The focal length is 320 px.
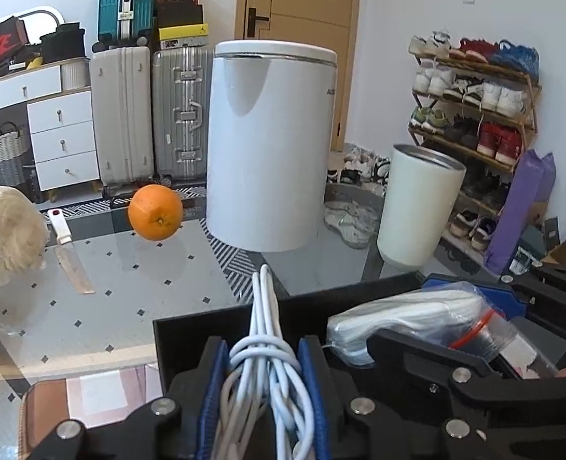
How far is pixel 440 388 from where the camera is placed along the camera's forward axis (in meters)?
0.094

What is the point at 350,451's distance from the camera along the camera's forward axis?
0.203ft

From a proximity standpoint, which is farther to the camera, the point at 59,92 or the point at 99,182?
the point at 99,182

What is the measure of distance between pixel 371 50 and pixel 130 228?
2291mm

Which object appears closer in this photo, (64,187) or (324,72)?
(324,72)

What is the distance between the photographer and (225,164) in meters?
0.328

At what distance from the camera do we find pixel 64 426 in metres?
0.055

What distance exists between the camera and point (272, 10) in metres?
1.787

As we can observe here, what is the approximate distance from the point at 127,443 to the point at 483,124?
63.94 inches

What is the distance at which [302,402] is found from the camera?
0.284 ft

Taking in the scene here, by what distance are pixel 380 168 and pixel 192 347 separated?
75.87 inches

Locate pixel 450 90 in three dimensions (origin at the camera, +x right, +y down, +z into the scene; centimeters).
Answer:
(80.9, -69.2, 128.8)

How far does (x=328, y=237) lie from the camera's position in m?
0.402

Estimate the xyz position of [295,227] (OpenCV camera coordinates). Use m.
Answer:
(0.014, -0.003, 0.361)

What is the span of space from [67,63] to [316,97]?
1.483 m

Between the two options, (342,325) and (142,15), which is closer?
(342,325)

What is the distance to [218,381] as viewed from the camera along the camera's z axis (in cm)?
9.1

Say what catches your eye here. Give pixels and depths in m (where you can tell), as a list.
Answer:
- black box (224, 328): 0.161 m
- glass desk (142, 291)
- knife (70, 256): 0.306 m
